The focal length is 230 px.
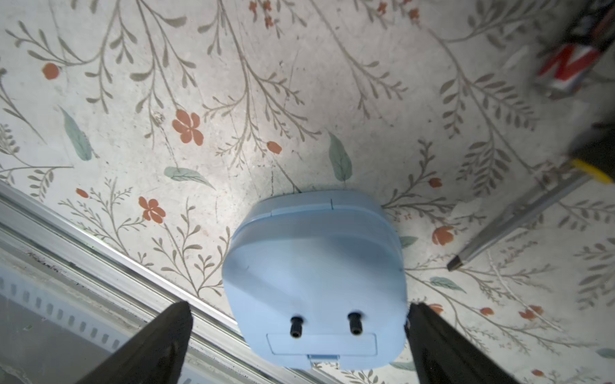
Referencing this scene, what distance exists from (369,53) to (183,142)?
10.6 cm

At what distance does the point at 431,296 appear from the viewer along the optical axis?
157mm

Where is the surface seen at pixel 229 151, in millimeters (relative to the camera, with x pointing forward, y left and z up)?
(127, 44, 21)

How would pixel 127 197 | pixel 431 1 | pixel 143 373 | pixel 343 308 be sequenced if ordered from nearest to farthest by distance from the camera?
pixel 143 373 < pixel 431 1 < pixel 343 308 < pixel 127 197

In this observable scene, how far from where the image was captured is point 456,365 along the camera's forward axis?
7.0cm

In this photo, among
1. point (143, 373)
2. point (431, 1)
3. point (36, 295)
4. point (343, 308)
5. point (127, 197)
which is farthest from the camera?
point (36, 295)

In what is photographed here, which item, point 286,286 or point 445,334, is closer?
point 445,334

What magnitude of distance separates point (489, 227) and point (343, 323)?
0.094 m

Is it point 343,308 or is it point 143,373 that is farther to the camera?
point 343,308

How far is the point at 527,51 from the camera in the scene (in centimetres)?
9.5

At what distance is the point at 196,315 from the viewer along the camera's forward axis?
0.195 metres

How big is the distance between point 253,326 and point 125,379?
0.230 feet

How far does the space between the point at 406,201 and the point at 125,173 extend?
16.9 cm

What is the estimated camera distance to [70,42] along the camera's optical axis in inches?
4.32

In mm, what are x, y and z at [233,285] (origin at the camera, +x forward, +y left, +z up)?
(115, 37, -43)

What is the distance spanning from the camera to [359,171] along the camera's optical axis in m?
0.124

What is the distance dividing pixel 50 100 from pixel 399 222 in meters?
0.209

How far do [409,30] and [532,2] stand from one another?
45 mm

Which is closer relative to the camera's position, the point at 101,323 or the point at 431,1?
the point at 431,1

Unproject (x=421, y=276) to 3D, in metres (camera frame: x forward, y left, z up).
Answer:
(0.150, -0.072, -0.050)

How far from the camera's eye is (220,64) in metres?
0.108

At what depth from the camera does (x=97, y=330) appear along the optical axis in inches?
8.28

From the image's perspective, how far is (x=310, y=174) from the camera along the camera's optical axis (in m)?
0.128
